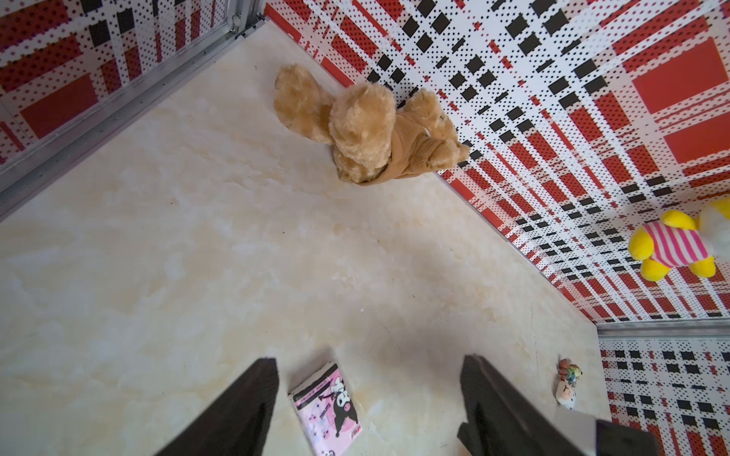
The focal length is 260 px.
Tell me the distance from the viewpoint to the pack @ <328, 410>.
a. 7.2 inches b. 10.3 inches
b
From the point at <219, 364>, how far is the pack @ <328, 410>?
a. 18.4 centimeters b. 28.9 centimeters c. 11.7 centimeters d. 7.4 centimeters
c
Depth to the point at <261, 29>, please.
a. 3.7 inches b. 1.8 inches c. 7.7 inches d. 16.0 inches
d
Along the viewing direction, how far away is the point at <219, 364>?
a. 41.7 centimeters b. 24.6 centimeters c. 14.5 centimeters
b
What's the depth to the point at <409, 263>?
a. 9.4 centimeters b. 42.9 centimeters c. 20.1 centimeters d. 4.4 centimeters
b
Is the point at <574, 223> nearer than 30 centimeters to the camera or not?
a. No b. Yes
a
